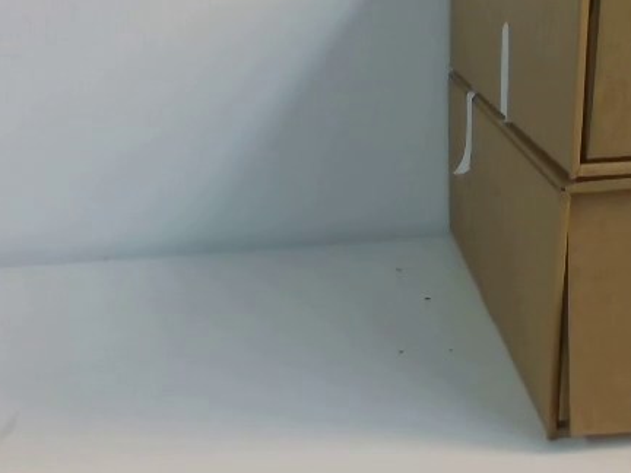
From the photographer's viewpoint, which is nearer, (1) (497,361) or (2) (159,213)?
(1) (497,361)

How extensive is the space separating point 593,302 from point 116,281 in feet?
1.468

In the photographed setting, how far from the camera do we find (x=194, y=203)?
31.28 inches

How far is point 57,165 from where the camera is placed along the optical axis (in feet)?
2.572

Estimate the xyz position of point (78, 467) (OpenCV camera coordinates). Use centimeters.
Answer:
(-12.9, 12.7, 49.4)

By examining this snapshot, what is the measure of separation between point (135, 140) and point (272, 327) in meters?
0.234

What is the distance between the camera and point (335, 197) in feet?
2.596

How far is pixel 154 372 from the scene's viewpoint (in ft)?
1.940

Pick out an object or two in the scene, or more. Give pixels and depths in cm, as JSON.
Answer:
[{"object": "pale wall", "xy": [170, 79], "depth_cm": 75.8}]

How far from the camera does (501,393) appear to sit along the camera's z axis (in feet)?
1.705

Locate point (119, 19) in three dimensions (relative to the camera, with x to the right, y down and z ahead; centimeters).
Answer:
(-15.7, -17.4, 74.0)

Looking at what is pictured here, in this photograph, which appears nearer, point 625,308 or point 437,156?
point 625,308

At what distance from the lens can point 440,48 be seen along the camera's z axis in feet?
2.449

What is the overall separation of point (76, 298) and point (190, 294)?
0.305 feet

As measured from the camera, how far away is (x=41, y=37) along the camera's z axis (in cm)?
74.6

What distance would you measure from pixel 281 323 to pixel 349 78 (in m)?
0.232

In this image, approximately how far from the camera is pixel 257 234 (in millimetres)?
803
